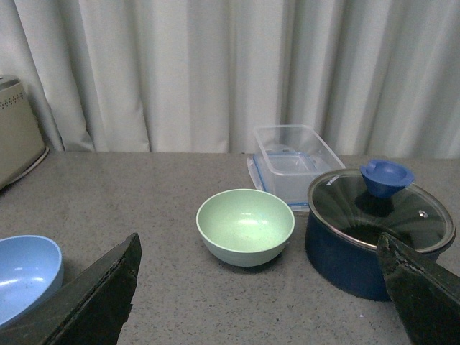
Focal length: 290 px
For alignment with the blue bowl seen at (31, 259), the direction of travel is left.
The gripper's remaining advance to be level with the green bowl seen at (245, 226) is 27.9cm.
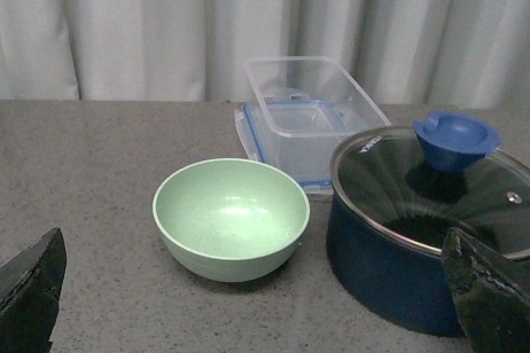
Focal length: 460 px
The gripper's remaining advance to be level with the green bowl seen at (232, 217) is 27.9cm.
